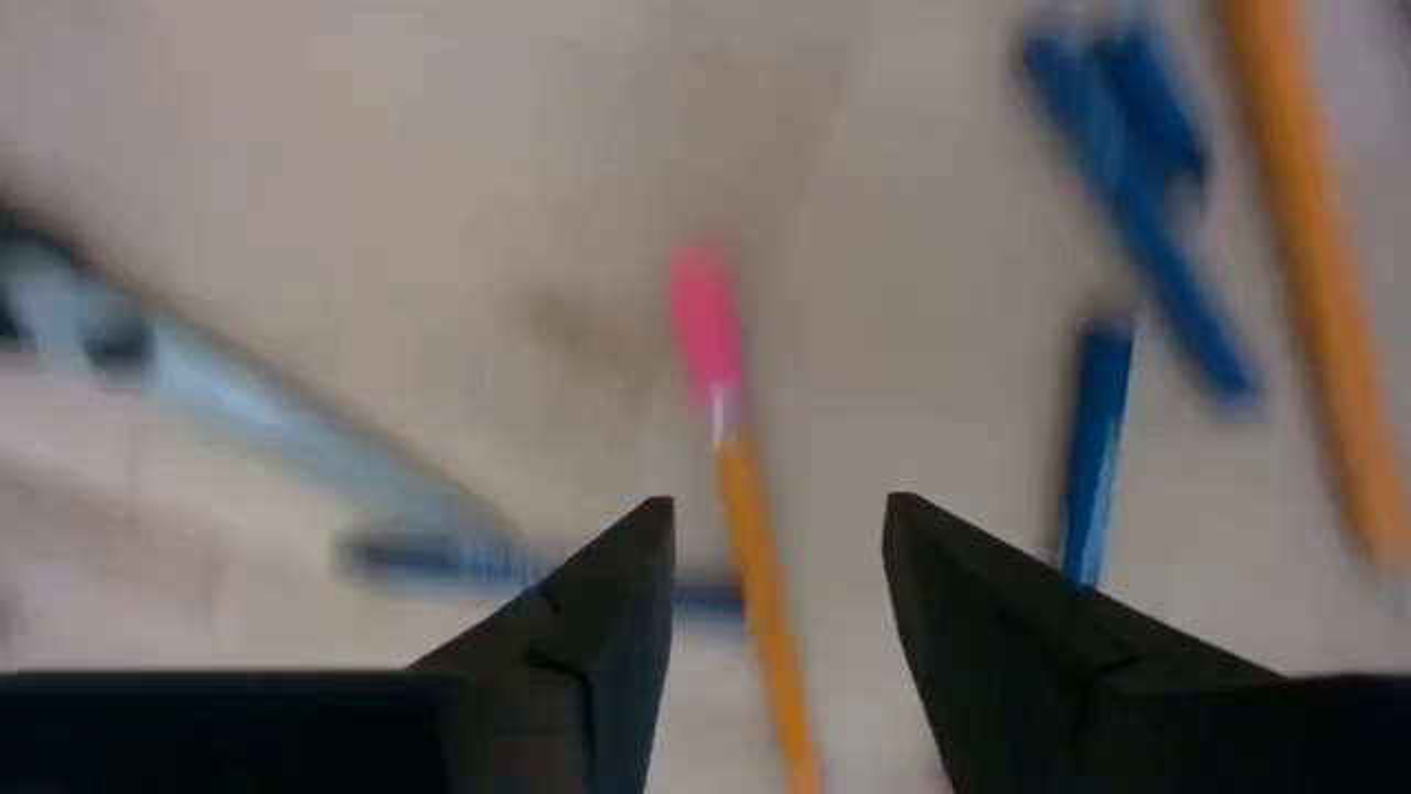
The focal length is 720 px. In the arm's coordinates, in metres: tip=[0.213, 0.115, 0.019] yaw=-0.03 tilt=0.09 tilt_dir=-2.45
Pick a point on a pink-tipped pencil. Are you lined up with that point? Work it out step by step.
Pink-tipped pencil: pixel (739, 497)
Spot straight below the gripper: (775, 429)
Gap right in the image ≈ -0.007 m
Gap up in the image ≈ -0.014 m
Image right, in the arm's axes = (cos(yaw), sin(yaw)) = (cos(-0.03), sin(-0.03)) = (1.000, -0.030)
Image up, in the arm's axes = (-sin(yaw), cos(yaw)) = (0.030, 1.000)
Move = gap right × image right + gap up × image up = -0.007 × (1.000, -0.030) + (-0.014) × (0.030, 1.000) = (-0.007, -0.014) m
Target = tip + move = (0.213, 0.115) + (-0.007, -0.014) = (0.206, 0.101) m
Length of the move = √((-0.007)² + (-0.014)²) = 0.016 m
Lined up (within 0.02 m)? 0.016 < 0.02, so yes
